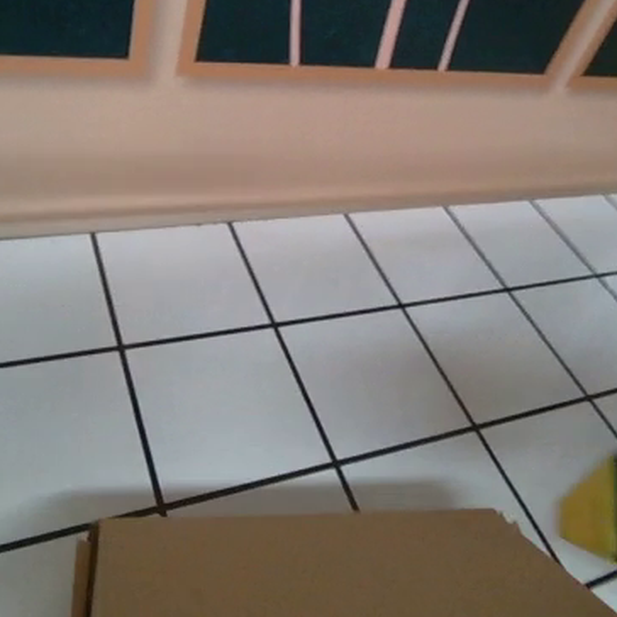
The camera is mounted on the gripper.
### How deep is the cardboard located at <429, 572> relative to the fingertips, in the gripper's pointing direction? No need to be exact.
About 11 cm.

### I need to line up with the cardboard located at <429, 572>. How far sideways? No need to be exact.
6 cm to the right.

